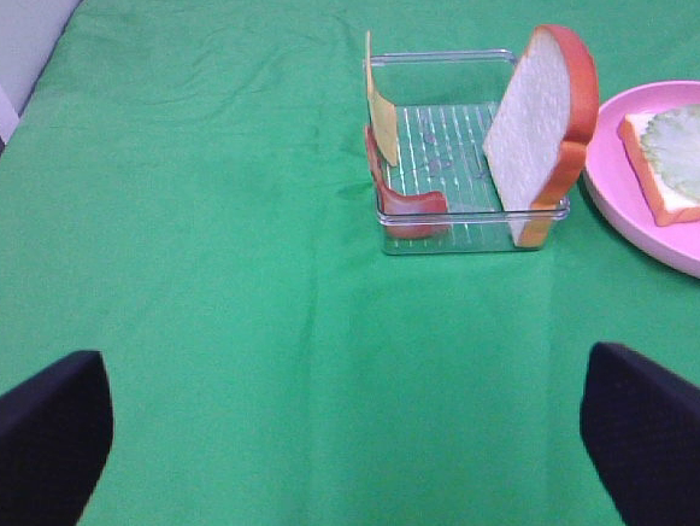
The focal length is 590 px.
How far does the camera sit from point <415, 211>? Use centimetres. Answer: It's roughly 44.0 cm from the lens.
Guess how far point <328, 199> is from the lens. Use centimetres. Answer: Approximately 48.1 cm.
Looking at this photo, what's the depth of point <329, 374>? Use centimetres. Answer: The depth is 39.1 cm.
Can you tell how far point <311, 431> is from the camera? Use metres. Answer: Approximately 0.369 m.
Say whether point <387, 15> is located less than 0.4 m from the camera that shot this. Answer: Nope
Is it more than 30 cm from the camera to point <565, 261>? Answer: Yep
